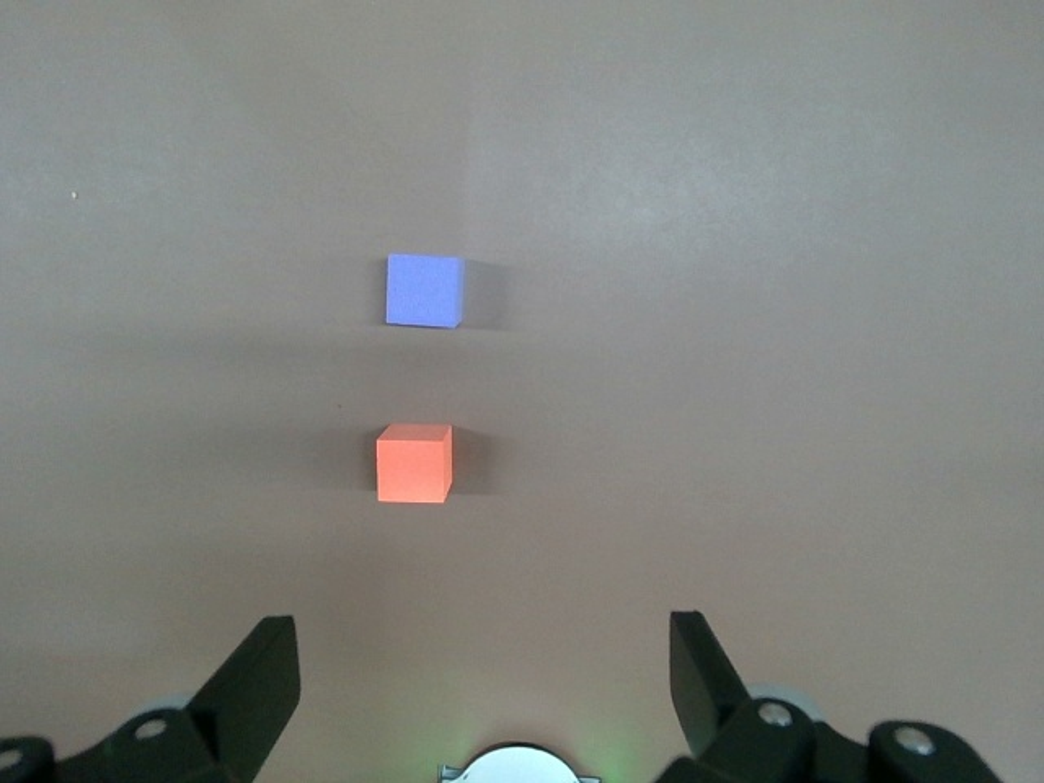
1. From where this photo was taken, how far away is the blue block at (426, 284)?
about 54.5 cm
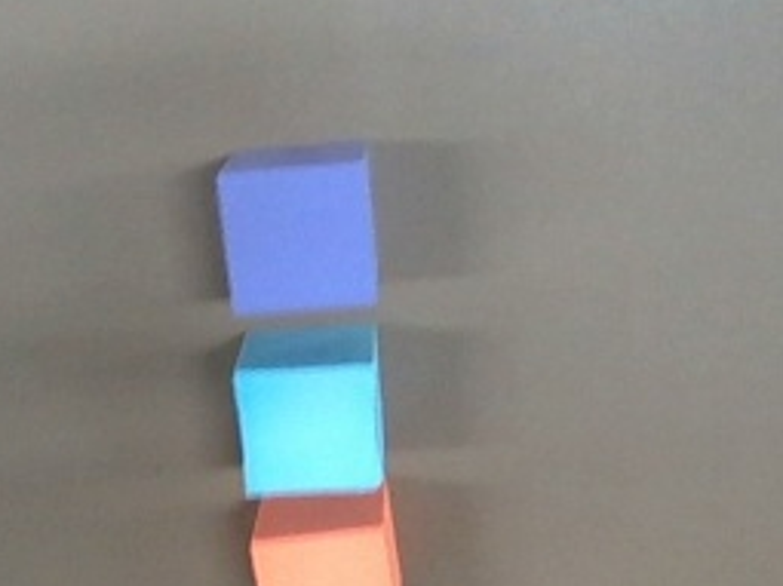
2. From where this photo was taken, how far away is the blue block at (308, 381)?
about 51.9 cm
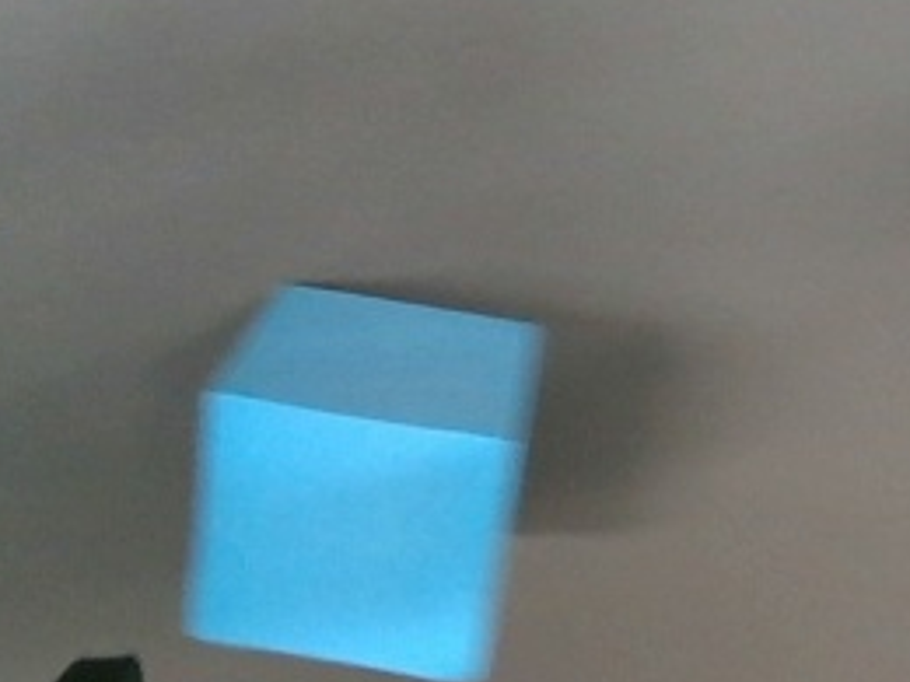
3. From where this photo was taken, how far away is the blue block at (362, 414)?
about 24.9 cm
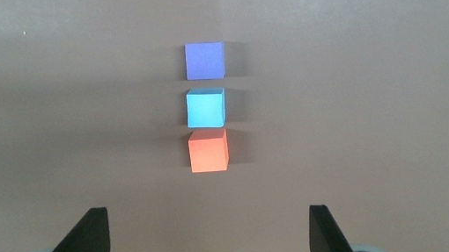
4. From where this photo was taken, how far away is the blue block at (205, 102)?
about 58.6 cm
